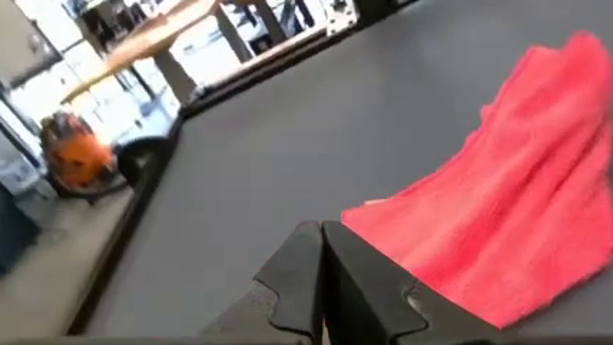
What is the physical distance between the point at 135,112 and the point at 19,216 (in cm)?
115.2

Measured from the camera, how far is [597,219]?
0.25 metres

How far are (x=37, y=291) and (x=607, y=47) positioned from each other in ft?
8.48

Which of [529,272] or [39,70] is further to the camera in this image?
[39,70]

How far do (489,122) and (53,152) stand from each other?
9.757ft

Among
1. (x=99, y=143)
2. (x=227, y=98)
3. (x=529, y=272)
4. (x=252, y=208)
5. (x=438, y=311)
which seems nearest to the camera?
(x=438, y=311)

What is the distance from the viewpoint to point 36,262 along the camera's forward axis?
2.58m

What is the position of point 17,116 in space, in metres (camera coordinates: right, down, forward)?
(-2.077, -0.402, 3.177)

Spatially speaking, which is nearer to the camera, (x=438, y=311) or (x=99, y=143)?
(x=438, y=311)

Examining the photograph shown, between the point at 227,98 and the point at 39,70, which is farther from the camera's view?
the point at 39,70

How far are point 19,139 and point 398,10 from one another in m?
3.29

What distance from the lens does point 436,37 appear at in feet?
1.78

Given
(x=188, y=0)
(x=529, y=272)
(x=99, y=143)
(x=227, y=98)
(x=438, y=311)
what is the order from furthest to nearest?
1. (x=99, y=143)
2. (x=188, y=0)
3. (x=227, y=98)
4. (x=529, y=272)
5. (x=438, y=311)

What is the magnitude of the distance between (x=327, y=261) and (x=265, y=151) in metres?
0.45

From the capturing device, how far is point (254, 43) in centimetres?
229.7

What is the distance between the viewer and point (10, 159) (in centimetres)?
309.8

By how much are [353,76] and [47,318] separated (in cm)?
203.4

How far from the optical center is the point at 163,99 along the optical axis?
3.52 metres

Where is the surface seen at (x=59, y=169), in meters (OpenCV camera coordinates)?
(-1.560, -0.018, 2.817)

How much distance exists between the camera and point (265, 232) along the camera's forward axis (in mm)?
408

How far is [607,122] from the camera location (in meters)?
0.28

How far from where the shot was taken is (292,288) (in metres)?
0.07

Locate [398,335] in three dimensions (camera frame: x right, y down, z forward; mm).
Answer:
(11, 20, 59)
